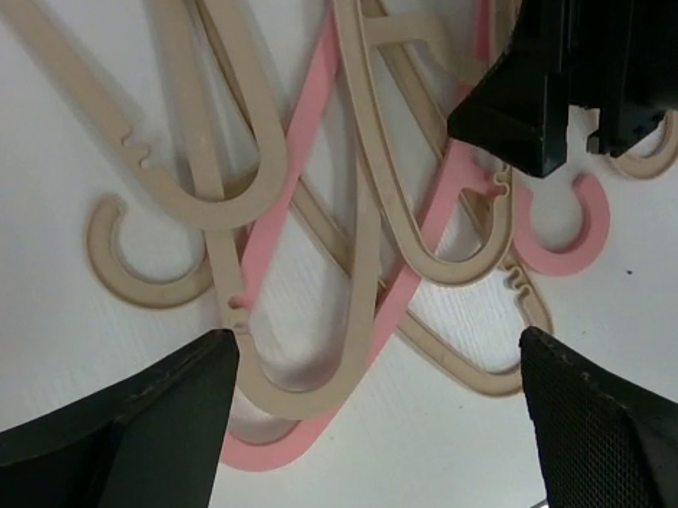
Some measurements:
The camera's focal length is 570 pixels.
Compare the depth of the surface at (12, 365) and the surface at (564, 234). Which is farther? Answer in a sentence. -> Of the surface at (12, 365) and the surface at (564, 234), the camera is farther from the surface at (564, 234).
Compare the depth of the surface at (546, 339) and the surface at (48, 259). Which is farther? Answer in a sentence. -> Of the surface at (546, 339) and the surface at (48, 259), the camera is farther from the surface at (48, 259).
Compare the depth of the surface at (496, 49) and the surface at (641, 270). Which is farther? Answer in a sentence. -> Of the surface at (496, 49) and the surface at (641, 270), the camera is farther from the surface at (641, 270).
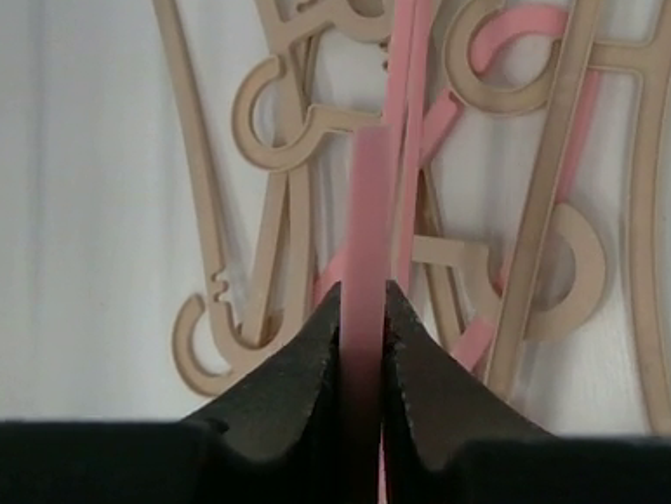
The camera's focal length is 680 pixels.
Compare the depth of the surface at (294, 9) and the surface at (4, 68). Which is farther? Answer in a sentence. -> Of the surface at (294, 9) and the surface at (4, 68), the camera is farther from the surface at (4, 68).
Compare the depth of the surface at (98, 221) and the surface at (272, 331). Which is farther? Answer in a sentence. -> Of the surface at (98, 221) and the surface at (272, 331), the camera is farther from the surface at (98, 221).
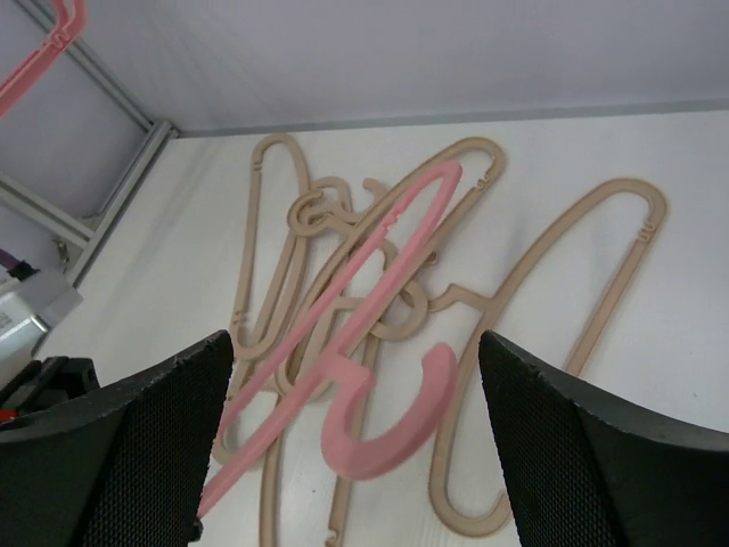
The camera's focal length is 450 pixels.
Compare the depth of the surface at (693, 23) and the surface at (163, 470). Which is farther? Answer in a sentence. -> Of the surface at (693, 23) and the surface at (163, 470), the camera is farther from the surface at (693, 23).
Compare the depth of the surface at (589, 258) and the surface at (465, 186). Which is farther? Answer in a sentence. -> Of the surface at (589, 258) and the surface at (465, 186), the camera is farther from the surface at (465, 186).
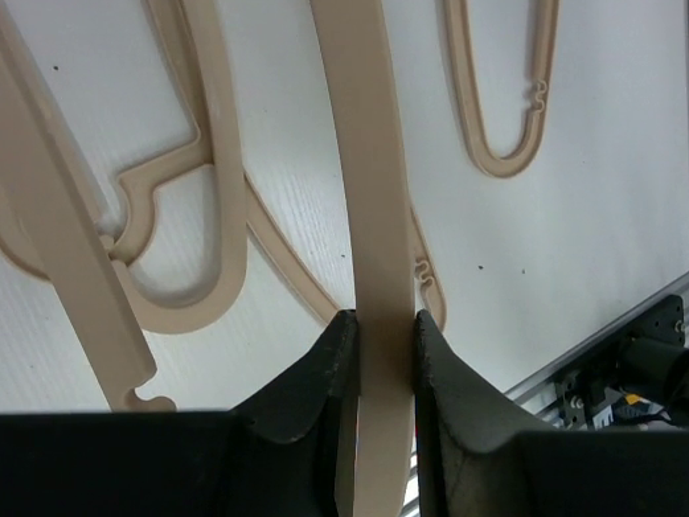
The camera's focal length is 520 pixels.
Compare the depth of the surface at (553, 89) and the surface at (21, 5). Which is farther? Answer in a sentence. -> Of the surface at (553, 89) and the surface at (21, 5), the camera is farther from the surface at (553, 89).
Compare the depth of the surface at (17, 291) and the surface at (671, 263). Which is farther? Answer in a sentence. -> Of the surface at (17, 291) and the surface at (671, 263), the camera is farther from the surface at (671, 263).
